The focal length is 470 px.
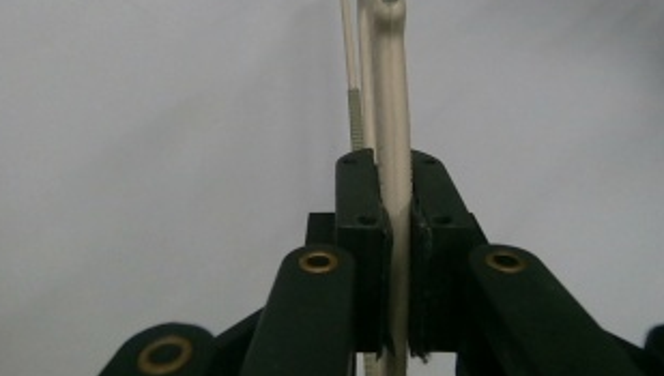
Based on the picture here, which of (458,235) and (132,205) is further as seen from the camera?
(132,205)

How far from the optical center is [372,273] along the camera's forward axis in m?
0.08

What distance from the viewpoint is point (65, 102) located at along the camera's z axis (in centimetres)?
25.8

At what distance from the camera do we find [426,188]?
9.2 centimetres

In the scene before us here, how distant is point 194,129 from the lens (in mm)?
253

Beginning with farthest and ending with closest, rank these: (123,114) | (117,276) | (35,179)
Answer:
1. (123,114)
2. (35,179)
3. (117,276)

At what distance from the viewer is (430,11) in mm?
310

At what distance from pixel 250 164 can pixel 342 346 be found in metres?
0.20

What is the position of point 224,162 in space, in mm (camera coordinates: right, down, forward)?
(-56, -14, 244)

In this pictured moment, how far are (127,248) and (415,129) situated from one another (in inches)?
6.29

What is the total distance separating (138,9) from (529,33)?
0.26m

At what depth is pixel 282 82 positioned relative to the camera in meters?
0.27

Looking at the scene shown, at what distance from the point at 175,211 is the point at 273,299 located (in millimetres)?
177

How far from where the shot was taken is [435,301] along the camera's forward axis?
0.08m

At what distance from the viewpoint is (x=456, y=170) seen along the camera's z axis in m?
0.25

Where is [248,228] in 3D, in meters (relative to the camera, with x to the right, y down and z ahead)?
(-0.040, 0.019, 0.226)

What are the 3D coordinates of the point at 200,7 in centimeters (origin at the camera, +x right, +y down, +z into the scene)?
(-8.6, -11.9, 30.0)

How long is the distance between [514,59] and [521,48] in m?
0.01

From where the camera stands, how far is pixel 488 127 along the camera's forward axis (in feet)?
0.87

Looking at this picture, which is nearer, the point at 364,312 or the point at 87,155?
the point at 364,312

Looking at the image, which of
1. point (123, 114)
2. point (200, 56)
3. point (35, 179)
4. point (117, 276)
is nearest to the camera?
point (117, 276)

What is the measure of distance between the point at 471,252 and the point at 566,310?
0.058ft
